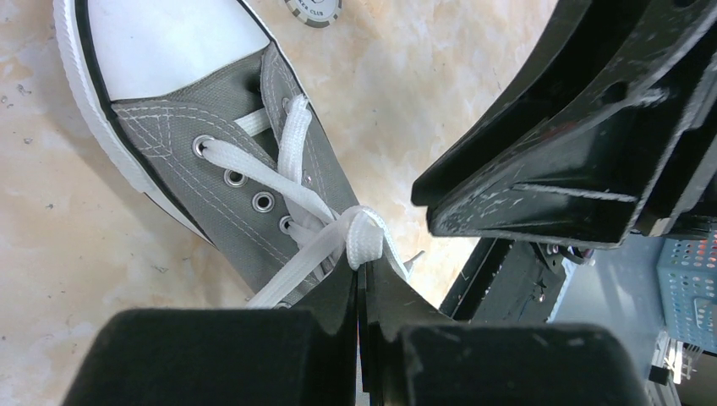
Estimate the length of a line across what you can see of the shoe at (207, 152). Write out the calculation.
True size ≈ 7.8 cm
Endpoints: (141, 192), (304, 95)
Apparent size = √((304 - 141)² + (192 - 95)²) = 190 px
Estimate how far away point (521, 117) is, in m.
0.162
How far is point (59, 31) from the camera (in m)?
0.126
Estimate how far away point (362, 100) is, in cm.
24.1
